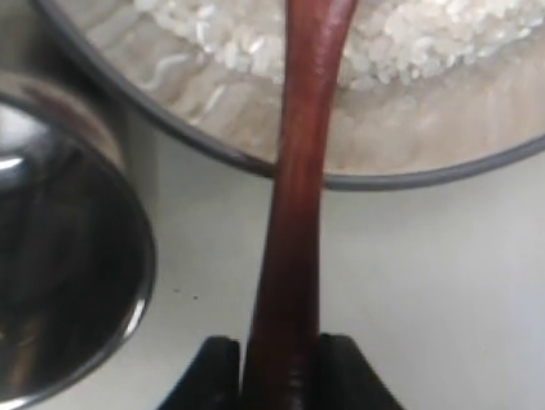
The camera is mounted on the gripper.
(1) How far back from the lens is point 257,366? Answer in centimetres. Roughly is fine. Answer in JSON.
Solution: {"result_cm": 10}
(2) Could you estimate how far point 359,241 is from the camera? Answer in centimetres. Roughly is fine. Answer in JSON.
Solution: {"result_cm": 21}
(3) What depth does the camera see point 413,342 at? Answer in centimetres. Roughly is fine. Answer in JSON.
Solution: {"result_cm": 26}
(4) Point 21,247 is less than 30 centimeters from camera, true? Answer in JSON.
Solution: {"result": true}
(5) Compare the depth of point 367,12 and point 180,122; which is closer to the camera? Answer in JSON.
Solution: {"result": "point 180,122"}
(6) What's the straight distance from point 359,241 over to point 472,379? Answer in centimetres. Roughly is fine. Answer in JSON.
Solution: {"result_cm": 11}
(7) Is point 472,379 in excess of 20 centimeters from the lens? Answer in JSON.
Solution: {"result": true}
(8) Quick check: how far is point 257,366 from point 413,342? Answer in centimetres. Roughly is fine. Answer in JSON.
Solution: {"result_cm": 17}
